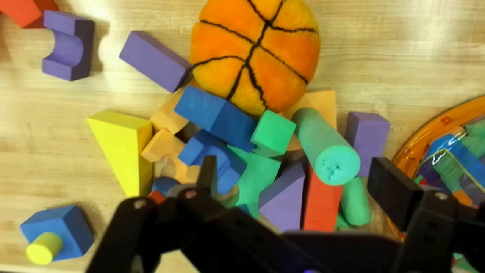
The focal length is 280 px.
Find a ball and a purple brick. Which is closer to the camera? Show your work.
Ball: pixel (255, 57), depth ≈ 25.2 cm
Purple brick: pixel (154, 63), depth ≈ 33.1 cm
Compare the depths: 25.2 < 33.1
Closer to the camera: ball
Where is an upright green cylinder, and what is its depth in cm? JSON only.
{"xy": [321, 144], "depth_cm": 23.7}
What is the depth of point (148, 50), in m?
0.33
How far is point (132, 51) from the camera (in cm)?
32.8
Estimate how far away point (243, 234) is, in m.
0.08
